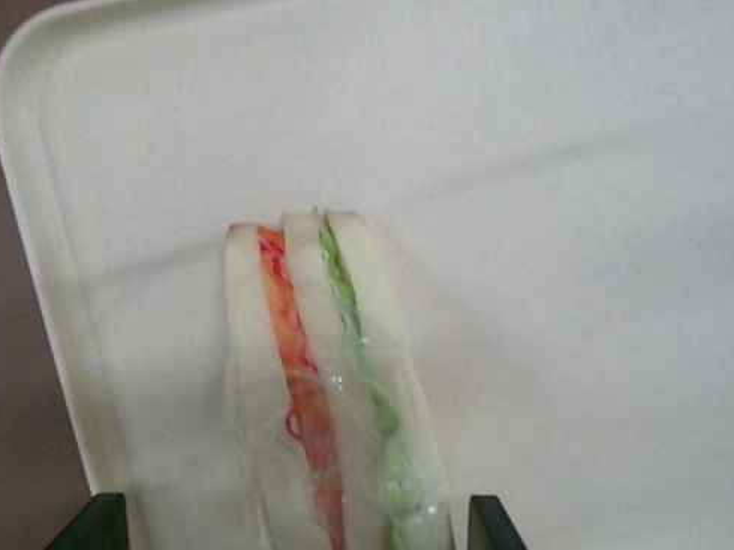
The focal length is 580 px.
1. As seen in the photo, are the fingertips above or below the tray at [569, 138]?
Below.
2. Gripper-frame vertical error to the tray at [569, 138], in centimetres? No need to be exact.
11 centimetres up.
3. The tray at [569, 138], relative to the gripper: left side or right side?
Right.
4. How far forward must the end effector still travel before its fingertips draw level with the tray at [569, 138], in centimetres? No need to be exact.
About 5 centimetres.
